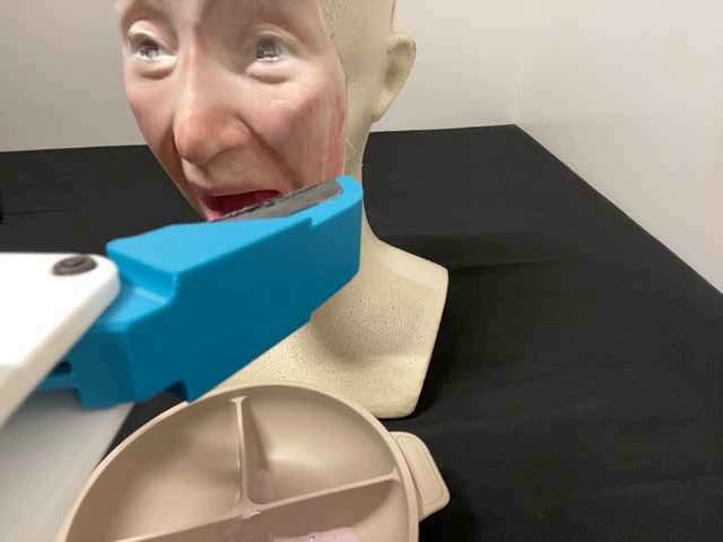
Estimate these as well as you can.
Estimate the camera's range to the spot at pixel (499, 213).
Approximately 60.2 cm.
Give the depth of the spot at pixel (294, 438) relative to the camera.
About 31.3 cm.
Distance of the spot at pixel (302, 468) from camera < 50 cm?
Yes.
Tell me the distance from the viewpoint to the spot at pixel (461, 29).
Looks like 83.3 cm.
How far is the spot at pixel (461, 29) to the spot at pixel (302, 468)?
Looks like 77.2 cm.
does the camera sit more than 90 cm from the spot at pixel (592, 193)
No.
